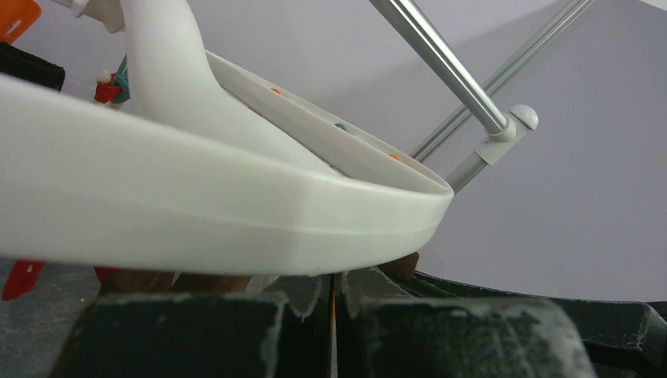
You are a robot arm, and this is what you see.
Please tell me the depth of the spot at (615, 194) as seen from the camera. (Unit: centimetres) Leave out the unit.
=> 61.0
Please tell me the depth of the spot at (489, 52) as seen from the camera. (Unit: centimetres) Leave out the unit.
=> 73.6
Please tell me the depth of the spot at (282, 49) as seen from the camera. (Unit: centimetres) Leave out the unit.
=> 53.0
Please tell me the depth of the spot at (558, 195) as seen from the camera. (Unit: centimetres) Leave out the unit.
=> 66.4
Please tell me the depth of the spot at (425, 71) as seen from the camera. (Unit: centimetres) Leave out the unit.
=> 68.7
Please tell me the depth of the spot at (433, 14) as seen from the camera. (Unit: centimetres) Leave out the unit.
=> 61.6
